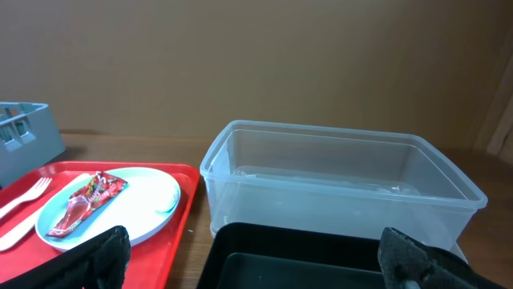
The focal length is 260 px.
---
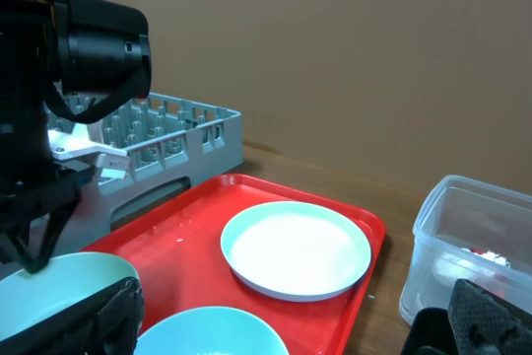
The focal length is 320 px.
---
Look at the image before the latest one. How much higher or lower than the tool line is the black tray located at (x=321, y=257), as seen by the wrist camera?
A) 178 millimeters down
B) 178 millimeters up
A

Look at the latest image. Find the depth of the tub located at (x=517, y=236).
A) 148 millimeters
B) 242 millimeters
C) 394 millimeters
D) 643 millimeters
C

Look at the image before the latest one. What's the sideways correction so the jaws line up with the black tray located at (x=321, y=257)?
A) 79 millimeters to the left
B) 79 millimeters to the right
B

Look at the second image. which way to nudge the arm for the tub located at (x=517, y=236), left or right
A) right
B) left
A

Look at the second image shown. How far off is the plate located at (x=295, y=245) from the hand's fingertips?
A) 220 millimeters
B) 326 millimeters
B

